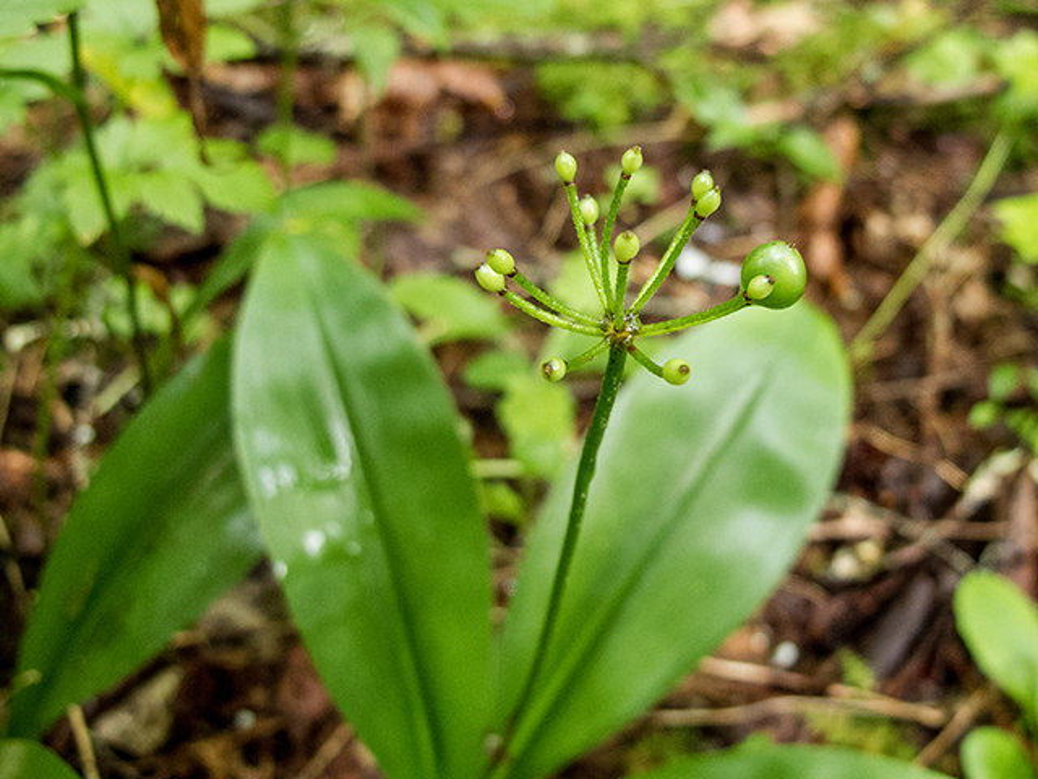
how far away is the broad green leaf near x=140, y=547 from the camera in this shot
Tell me briefly. 8.8 inches.
how long is the twig near x=798, y=706
Answer in a sentence. I make the twig near x=798, y=706 about 3.8 inches.
Can you tell me which is farther away, the unripe green berry near x=776, y=270 or the twig near x=798, y=706? Answer in a sentence. That's the twig.
